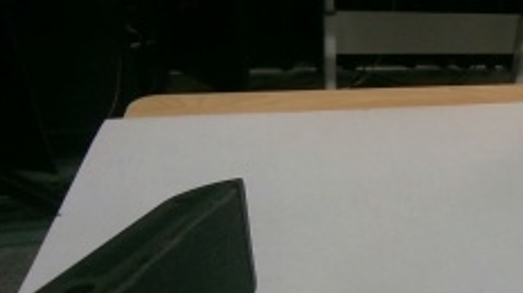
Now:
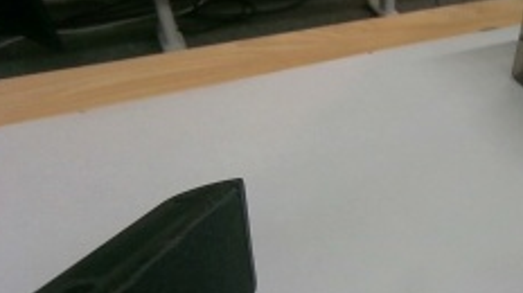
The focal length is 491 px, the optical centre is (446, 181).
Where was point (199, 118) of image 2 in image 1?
[442, 123]
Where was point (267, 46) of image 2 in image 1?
[473, 91]
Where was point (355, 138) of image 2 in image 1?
out of view
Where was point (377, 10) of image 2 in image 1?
hidden
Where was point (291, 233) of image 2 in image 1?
[522, 195]
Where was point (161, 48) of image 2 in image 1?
hidden
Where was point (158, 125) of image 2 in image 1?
[415, 123]
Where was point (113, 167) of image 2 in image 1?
[392, 142]
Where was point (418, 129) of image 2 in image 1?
out of view
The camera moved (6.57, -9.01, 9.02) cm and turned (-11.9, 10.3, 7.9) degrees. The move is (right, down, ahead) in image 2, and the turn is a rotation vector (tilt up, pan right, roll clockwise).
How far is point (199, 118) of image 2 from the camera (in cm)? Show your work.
In image 1: (442, 123)
Lens distortion: small
Corrected for the turn = (442, 123) rotated by (11.9, -10.3, -7.9) degrees = (334, 21)
Shift in x = 334 − 199 = 135 px
Pixels from centre = 334 − 446 = -112 px
Depth = (focal length × move right − pixels from centre × move ahead) ÷ shift = (491 × 6.57 − (-112) × 9.02) ÷ 135 = (3225.87 − (-1010.24)) ÷ 135 = 4236.11 ÷ 135 = 31.4 cm
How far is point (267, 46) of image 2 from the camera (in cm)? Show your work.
In image 1: (473, 91)
Lens distortion: small
Corrected for the turn = (473, 91) rotated by (11.9, -10.3, -7.9) degrees = (362, -18)
Shift in x = 362 − 267 = 95 px
Pixels from centre = 362 − 446 = -84 px
Depth = (focal length × move right − pixels from centre × move ahead) ÷ shift = (491 × 6.57 − (-84) × 9.02) ÷ 95 = (3225.87 − (-757.68)) ÷ 95 = 3983.55 ÷ 95 = 41.9 cm
